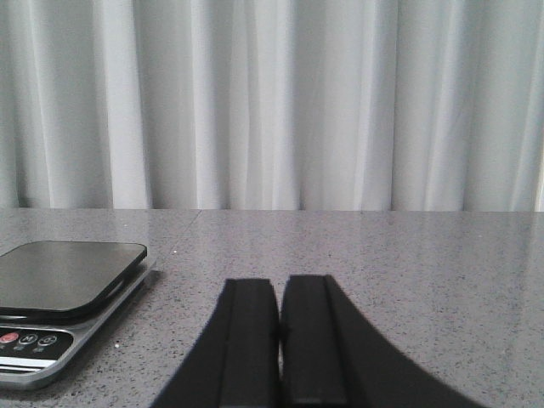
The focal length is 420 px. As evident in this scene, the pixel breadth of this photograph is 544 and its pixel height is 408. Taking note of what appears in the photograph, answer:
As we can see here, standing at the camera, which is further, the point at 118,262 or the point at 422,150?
the point at 422,150

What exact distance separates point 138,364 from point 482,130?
0.644 meters

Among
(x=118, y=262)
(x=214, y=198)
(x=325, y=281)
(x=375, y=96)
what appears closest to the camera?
(x=325, y=281)

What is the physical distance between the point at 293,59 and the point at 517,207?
1.517 feet

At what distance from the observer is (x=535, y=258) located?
51.3 centimetres

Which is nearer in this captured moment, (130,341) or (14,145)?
(130,341)

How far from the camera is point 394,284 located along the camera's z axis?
0.447m

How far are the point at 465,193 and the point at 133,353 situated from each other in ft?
2.028

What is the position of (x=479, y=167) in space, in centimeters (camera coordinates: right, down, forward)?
(36.1, -4.5, 72.4)

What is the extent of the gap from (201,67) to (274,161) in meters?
0.200

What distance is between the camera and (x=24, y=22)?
698 millimetres

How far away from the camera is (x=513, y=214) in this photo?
2.304ft

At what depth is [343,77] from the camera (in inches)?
27.38

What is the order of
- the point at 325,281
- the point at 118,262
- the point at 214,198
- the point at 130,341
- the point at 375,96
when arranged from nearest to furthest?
the point at 325,281, the point at 130,341, the point at 118,262, the point at 375,96, the point at 214,198

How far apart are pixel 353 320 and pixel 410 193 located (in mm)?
697

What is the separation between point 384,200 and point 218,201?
0.296 m

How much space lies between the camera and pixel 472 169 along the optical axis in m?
0.726

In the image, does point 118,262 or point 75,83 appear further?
point 75,83

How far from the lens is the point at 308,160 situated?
74.1 cm

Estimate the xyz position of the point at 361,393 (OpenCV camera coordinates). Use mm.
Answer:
(13, 29, 61)

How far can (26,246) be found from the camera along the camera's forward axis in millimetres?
454

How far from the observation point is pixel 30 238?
59.1 cm

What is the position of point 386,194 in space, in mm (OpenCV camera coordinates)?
(204, 0, 732)
